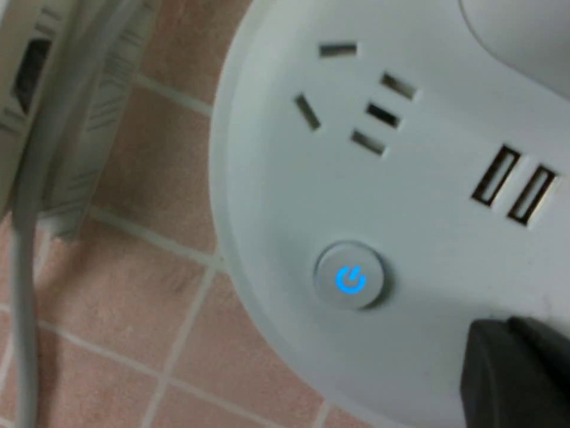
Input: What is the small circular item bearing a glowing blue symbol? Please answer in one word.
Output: Button
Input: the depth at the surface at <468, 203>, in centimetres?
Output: about 11.4 cm
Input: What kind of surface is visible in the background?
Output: Reddish-brown tiles with pale grout lines
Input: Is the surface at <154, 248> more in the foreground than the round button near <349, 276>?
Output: no
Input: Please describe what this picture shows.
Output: The picture shows a rounded white power strip with socket slots, two USB ports and an illuminated blue power button above a tiled surface, with a pale cable to the left and part of a dark object at the lower right.
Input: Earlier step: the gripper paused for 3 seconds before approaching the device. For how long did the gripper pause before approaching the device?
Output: 3 seconds
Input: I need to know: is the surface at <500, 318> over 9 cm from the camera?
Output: yes
